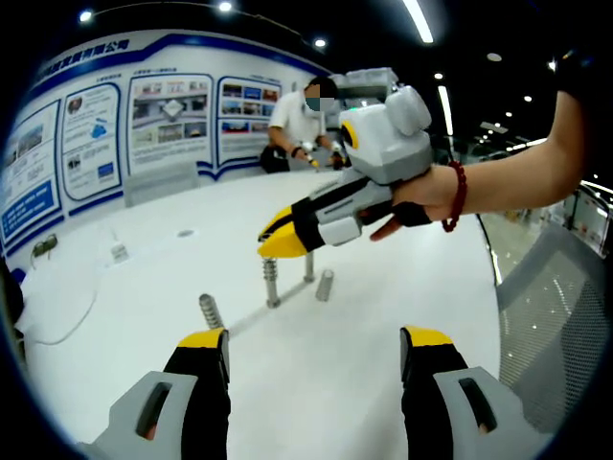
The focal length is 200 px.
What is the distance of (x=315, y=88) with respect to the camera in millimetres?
1183

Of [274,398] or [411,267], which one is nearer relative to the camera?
[274,398]

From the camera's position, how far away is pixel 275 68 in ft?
6.834

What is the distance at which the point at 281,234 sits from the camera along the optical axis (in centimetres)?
17.7

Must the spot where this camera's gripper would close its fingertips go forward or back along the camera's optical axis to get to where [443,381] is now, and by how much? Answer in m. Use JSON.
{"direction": "back", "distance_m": 0.067}

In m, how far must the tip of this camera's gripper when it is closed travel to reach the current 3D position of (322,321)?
0.102

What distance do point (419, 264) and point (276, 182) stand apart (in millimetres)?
829

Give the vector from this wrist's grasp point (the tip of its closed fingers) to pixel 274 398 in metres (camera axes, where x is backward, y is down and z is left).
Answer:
(-0.010, 0.076, 0.034)

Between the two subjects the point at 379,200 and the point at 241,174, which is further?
the point at 241,174

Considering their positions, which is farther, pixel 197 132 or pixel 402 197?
pixel 197 132

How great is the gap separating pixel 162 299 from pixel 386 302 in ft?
0.994

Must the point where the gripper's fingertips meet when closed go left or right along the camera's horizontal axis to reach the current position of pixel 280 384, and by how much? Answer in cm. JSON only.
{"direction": "left", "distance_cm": 3.0}

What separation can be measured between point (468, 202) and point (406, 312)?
0.482 ft

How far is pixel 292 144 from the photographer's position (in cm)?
130.7

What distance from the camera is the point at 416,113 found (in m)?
0.114

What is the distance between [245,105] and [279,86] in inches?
25.48

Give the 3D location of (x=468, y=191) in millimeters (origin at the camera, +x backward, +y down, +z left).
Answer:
(-146, -41, -149)

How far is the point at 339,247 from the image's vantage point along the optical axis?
370mm

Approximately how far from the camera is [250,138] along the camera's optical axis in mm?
2268

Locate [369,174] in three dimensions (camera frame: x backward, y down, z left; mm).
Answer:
(-167, -52, -51)

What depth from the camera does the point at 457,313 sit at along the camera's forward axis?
0.201 meters

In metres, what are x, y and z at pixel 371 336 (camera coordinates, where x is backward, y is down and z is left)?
(-0.188, 0.107, -0.063)

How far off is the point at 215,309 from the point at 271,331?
0.066 meters

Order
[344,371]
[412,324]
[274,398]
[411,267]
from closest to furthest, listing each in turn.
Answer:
[274,398] → [344,371] → [412,324] → [411,267]

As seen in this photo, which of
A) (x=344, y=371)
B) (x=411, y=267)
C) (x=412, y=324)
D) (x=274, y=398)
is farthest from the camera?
(x=411, y=267)

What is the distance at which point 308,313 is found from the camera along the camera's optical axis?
0.727 ft

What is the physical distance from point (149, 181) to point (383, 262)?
106.8 cm
